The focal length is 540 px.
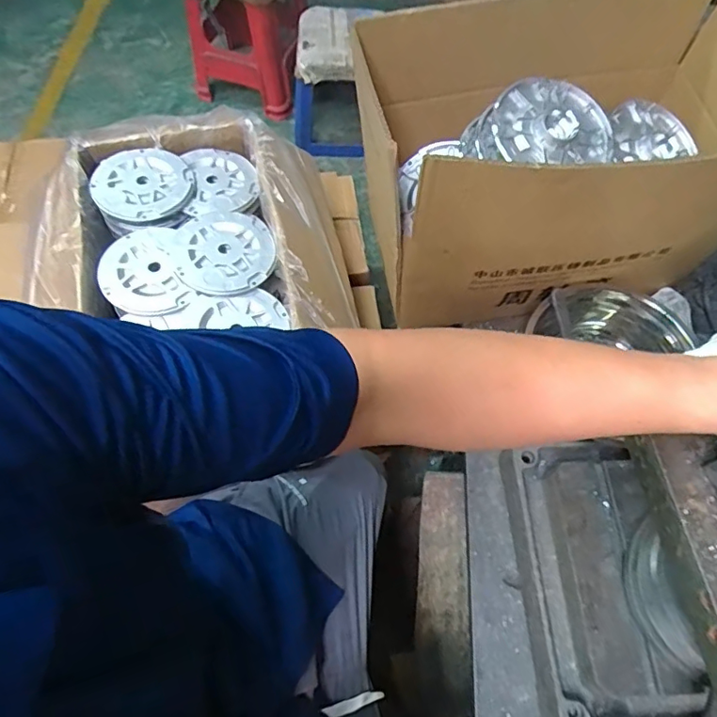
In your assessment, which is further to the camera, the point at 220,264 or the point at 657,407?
the point at 220,264

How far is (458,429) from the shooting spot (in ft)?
1.16

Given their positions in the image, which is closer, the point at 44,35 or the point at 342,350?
the point at 342,350

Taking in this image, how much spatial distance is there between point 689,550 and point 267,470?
29.0 centimetres

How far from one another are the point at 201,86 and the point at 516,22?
4.999 ft

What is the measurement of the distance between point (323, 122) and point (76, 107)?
941mm

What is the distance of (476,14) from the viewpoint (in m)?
0.67

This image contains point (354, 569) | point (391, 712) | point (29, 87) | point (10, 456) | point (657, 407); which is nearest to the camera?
point (10, 456)

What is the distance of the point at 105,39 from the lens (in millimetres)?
2090

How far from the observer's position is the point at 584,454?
26.30 inches

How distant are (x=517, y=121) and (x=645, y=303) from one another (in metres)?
0.29

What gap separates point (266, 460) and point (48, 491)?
0.11 metres

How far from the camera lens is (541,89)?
596 mm

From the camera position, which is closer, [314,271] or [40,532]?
[40,532]

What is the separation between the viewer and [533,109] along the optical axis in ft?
1.93

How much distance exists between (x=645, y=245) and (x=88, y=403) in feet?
2.17

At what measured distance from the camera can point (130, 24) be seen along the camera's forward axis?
203.5 cm

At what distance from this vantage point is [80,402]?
0.733 ft

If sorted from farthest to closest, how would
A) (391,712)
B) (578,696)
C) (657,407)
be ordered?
(391,712) → (578,696) → (657,407)

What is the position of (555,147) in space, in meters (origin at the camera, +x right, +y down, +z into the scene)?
(0.212, -0.227, 0.578)

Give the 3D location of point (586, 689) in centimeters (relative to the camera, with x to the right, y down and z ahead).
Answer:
(23.6, 34.1, 55.6)

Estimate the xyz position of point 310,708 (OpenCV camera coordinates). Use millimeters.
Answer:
(-48, 346, 533)

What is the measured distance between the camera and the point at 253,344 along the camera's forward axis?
303 millimetres
